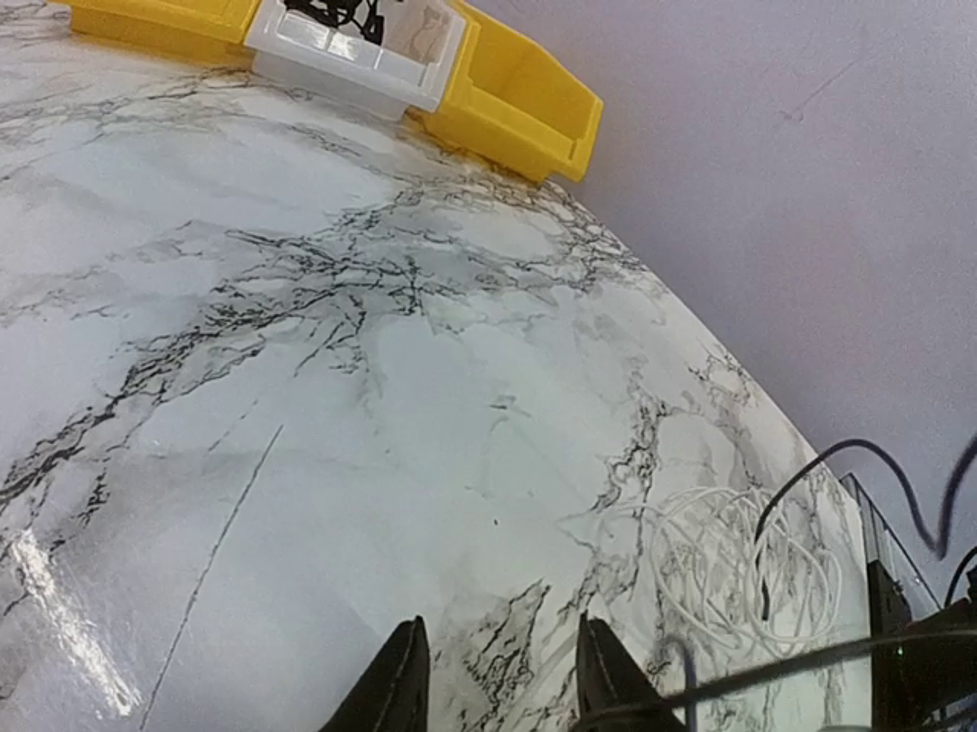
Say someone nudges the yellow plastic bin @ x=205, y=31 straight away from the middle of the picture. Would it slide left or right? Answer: left
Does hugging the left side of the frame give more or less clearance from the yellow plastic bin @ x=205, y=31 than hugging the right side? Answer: less
